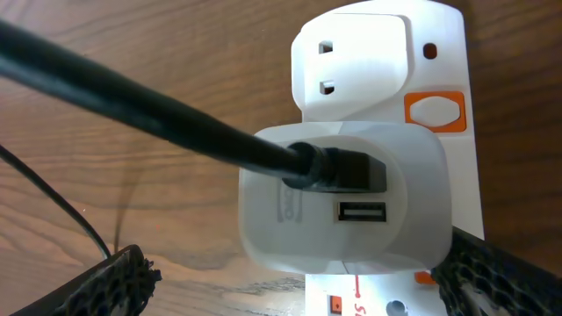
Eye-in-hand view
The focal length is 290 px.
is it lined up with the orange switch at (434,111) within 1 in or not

No.

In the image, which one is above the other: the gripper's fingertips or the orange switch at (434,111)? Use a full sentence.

The orange switch at (434,111) appears above the gripper's fingertips in the image.

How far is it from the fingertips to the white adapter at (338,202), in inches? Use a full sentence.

Measured at the fingertips, my distance to the white adapter at (338,202) is 1.2 in.

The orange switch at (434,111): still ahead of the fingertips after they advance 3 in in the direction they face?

No.

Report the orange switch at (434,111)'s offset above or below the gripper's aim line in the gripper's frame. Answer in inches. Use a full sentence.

For the arm to point straight at the orange switch at (434,111), its up/down shift in the gripper frame is 1.6 in up.

